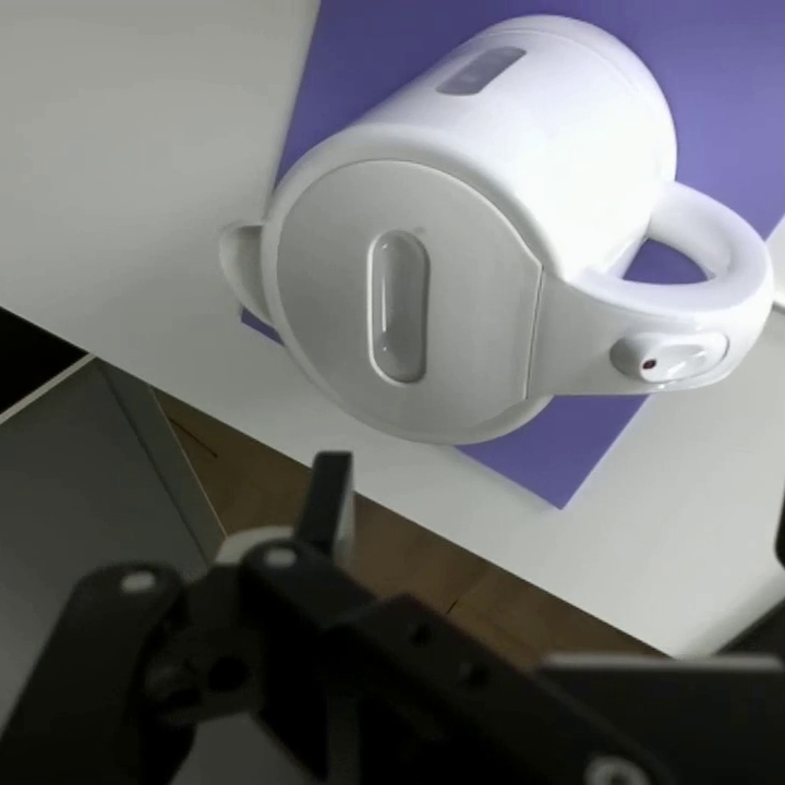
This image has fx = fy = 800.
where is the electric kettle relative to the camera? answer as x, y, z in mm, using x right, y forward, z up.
3, 268, 44
